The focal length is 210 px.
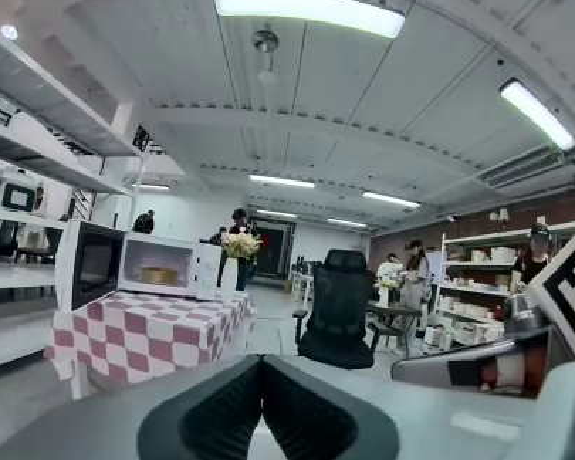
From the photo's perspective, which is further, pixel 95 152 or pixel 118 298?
pixel 95 152

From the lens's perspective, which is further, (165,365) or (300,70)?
(300,70)

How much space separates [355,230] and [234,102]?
12.579 ft

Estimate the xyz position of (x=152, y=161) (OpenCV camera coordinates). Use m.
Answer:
(-3.059, -1.664, 4.327)

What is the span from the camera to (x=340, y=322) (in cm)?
163.8

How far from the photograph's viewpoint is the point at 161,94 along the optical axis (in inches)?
90.82

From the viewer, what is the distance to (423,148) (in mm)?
2794

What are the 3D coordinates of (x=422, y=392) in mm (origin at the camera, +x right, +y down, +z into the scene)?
(46, 52, 53)

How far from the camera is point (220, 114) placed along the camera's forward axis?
8.593ft

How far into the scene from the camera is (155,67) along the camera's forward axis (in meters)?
1.858

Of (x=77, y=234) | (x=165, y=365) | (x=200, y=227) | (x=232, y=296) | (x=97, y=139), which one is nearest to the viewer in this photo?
(x=77, y=234)

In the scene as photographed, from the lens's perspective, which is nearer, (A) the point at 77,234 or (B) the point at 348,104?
(A) the point at 77,234

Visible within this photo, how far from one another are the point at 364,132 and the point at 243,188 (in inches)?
117.11

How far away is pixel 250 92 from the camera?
2346 millimetres

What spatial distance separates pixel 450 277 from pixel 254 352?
3955mm

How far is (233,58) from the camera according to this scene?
1.842m

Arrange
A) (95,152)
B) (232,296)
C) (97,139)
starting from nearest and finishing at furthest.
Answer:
(232,296) → (97,139) → (95,152)

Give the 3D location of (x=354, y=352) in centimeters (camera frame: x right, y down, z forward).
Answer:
(46.7, 81.6, 128.9)

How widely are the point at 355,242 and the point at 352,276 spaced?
3.596 m

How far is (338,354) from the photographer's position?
1251mm

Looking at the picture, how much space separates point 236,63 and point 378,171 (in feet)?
9.586

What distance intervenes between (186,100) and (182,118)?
0.847ft

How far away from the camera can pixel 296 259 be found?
490.2 centimetres
